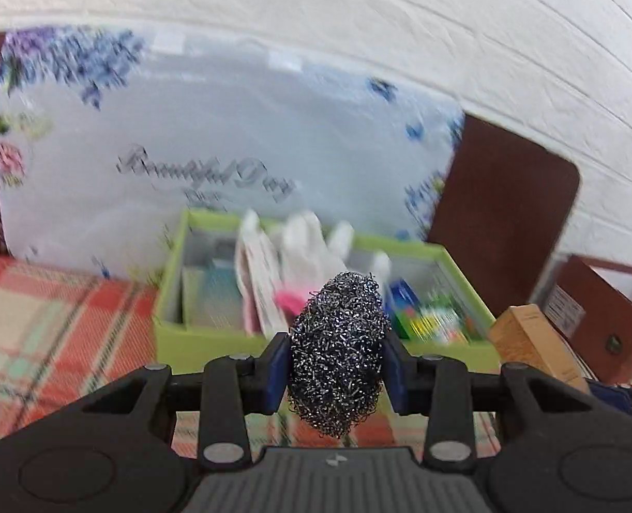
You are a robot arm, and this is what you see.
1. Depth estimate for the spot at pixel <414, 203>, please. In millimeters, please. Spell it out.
Three hundred eighty-seven millimetres.
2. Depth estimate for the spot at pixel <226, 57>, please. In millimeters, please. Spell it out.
Two hundred ninety-two millimetres.
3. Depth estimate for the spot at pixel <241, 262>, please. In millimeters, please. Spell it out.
Three hundred ten millimetres.
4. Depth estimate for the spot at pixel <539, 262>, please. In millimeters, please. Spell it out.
Four hundred fifty-five millimetres.
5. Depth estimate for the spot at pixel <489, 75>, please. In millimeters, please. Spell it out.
Three hundred forty-nine millimetres.
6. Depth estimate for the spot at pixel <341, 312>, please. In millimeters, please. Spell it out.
One hundred forty-five millimetres.
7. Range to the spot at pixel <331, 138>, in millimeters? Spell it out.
Three hundred forty-two millimetres.
